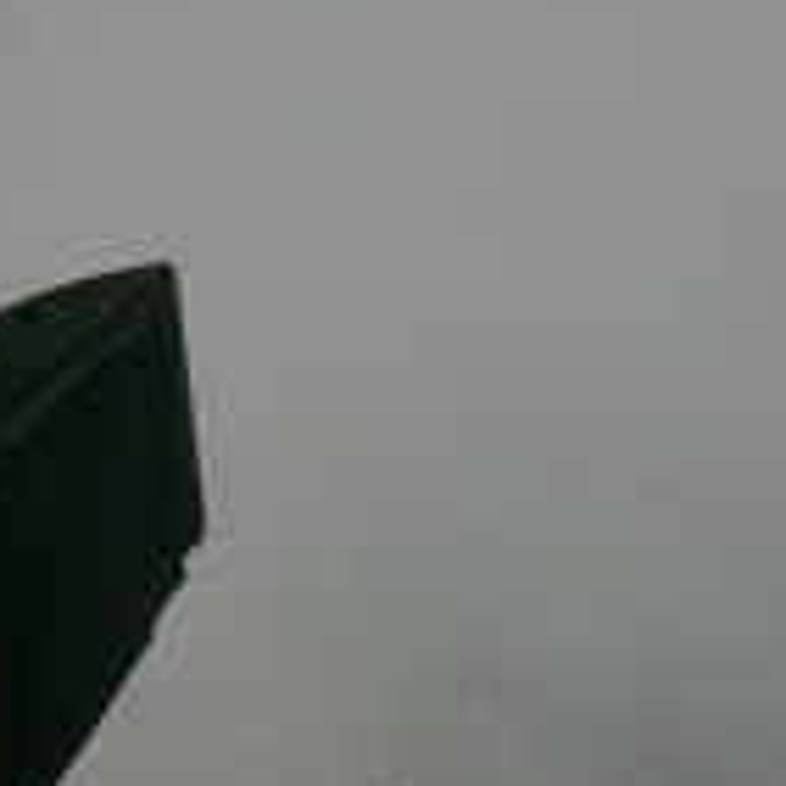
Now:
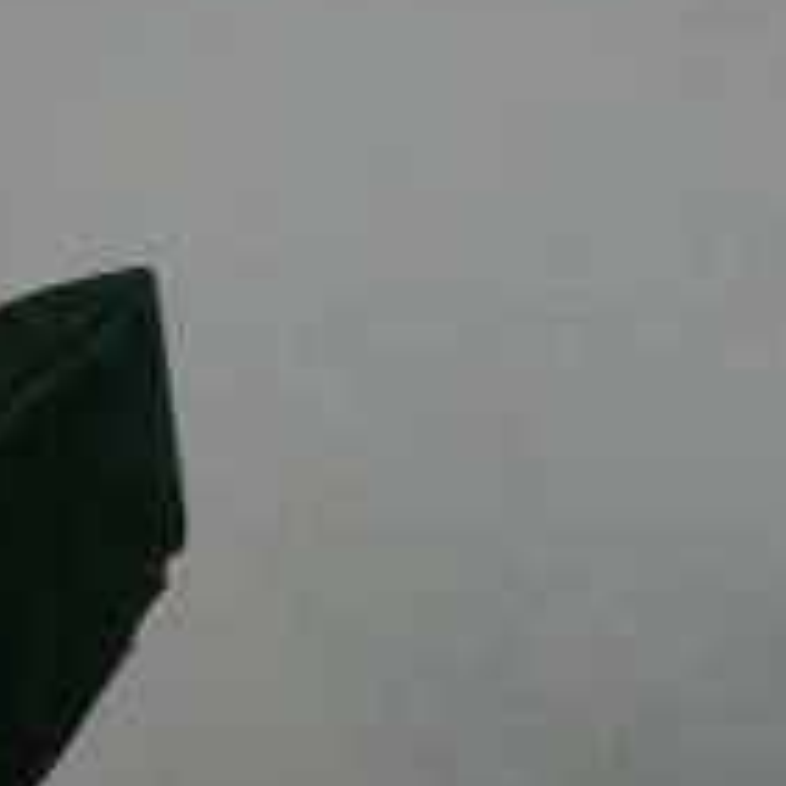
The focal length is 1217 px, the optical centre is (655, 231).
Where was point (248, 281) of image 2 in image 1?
[121, 254]
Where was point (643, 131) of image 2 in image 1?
[531, 72]
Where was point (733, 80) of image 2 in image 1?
[623, 16]
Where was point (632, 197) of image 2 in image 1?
[519, 138]
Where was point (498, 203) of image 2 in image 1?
[381, 155]
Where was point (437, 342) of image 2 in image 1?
[317, 297]
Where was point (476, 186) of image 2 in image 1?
[358, 141]
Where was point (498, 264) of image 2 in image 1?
[381, 215]
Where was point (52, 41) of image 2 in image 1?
out of view
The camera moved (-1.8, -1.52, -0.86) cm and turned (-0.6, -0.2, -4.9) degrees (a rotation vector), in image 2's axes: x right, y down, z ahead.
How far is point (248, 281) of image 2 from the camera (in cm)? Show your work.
Match in image 1: (121, 254)
Lens distortion: small
With the camera's turn undone = (121, 254) rotated by (0.6, 0.2, 4.9) degrees = (127, 196)
Parallax in x = 127 - 248 = -121 px
Pixels from centre = 127 - 655 = -528 px
Depth = (focal length * move right - pixels from centre * move ahead) / parallax = (1217 * (-1.8) - (-528) * (-0.86)) / (-121) = (-2190.6 - 454.08) / (-121) = -2644.68 / (-121) = 21.9 cm
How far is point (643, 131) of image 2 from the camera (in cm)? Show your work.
Match in image 1: (531, 72)
Lens distortion: small
With the camera's turn undone = (531, 72) rotated by (0.6, 0.2, 4.9) degrees = (550, 49)
Parallax in x = 550 - 643 = -93 px
Pixels from centre = 550 - 655 = -105 px
Depth = (focal length * move right - pixels from centre * move ahead) / parallax = (1217 * (-1.8) - (-105) * (-0.86)) / (-93) = (-2190.6 - 90.3) / (-93) = -2280.9 / (-93) = 24.5 cm
